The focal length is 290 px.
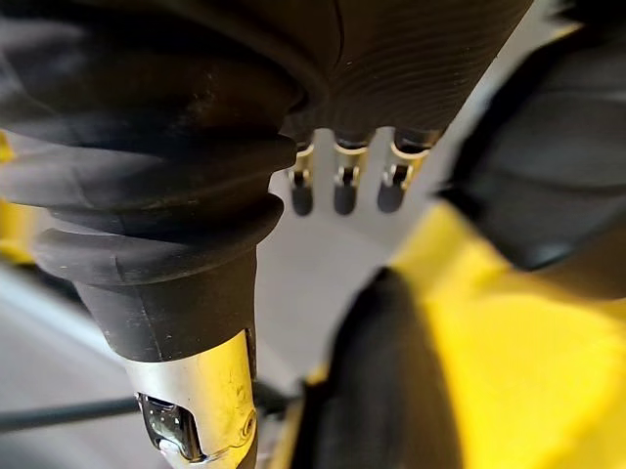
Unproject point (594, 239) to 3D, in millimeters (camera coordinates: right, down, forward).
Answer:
(102, -2, 102)

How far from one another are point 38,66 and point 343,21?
0.159 feet

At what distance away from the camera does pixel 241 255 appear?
7.1 centimetres

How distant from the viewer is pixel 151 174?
0.05 meters

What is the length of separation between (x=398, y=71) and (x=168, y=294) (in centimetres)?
7.2

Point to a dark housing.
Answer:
[380, 392]

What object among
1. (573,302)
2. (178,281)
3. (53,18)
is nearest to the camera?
(53,18)

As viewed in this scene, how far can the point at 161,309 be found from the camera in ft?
0.21

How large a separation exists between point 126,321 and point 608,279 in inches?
6.45

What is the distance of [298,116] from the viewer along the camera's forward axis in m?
0.08

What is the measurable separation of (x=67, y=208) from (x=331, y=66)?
59 millimetres

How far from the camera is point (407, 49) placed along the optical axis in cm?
6.2

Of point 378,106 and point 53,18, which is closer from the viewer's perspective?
point 53,18

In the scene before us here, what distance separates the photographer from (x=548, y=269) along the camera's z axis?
121 mm

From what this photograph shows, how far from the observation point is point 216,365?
80mm

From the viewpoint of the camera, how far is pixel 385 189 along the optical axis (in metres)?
0.16

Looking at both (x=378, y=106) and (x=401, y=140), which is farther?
(x=401, y=140)

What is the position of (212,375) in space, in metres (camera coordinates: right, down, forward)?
(-0.025, 0.036, 0.081)
